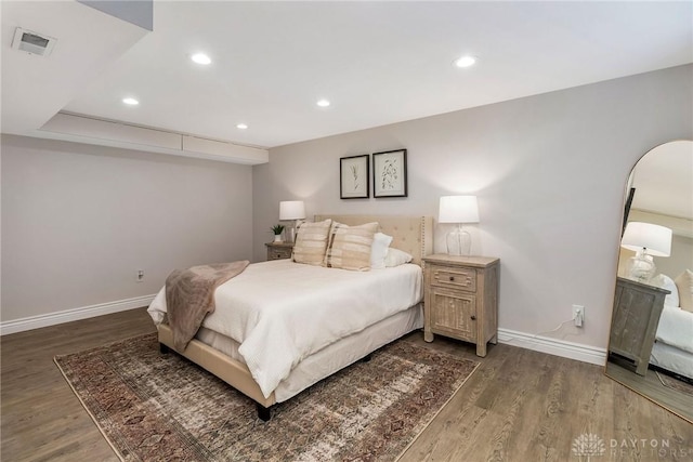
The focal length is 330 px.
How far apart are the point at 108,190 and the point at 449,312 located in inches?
166

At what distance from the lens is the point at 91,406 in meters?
2.11

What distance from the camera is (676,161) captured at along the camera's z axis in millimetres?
2246

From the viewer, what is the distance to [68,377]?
2486mm

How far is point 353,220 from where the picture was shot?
4.07 m

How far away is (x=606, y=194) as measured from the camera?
8.43ft

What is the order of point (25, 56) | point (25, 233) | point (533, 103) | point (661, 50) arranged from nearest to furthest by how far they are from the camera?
1. point (25, 56)
2. point (661, 50)
3. point (533, 103)
4. point (25, 233)

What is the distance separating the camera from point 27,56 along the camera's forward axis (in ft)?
5.19

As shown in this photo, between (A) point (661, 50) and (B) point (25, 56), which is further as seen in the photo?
(A) point (661, 50)

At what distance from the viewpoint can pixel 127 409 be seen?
2.07 metres

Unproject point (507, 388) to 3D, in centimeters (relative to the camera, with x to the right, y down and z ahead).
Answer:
(112, 110, 229)

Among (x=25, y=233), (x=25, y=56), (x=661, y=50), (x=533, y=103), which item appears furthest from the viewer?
(x=25, y=233)

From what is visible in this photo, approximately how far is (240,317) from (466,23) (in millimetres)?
2174

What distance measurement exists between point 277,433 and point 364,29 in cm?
232

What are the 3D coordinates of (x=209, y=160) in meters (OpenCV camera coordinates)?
(-2.10, -1.08, 5.02)

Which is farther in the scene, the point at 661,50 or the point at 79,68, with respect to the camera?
the point at 661,50

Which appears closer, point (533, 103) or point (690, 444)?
point (690, 444)

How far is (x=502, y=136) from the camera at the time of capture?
9.95 ft

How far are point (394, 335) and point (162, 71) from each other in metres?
2.85

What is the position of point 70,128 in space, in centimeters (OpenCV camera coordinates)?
(-281, -105, 334)

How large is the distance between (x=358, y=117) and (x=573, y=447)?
318 cm

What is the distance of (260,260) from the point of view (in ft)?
18.4

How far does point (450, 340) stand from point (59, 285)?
14.2 feet
